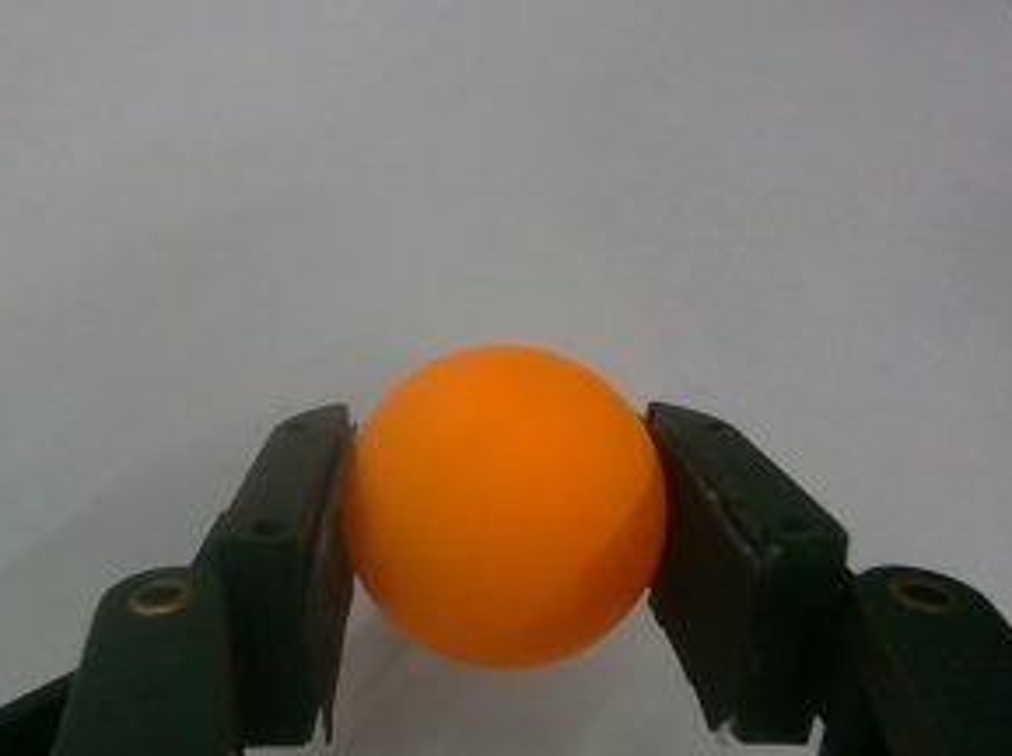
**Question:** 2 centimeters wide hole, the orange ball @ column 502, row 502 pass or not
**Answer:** no

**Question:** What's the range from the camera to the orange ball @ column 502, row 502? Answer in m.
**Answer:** 0.07

